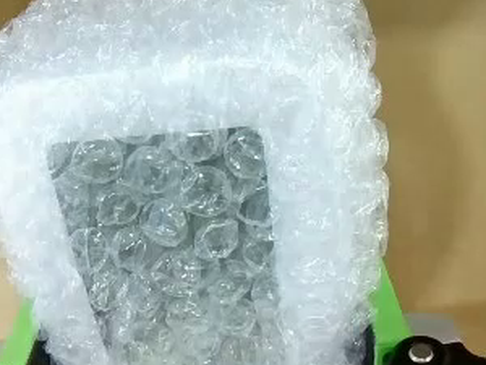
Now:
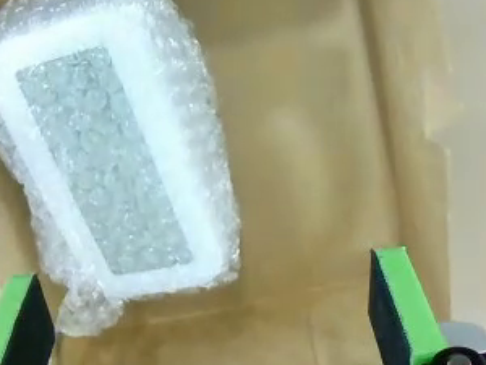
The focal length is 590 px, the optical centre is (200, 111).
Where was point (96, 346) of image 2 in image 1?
out of view
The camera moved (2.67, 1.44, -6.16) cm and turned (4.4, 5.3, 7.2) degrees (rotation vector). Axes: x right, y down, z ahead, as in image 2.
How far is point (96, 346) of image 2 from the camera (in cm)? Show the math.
In image 1: out of view, so can't triangulate
Depth ≈ 29.5 cm
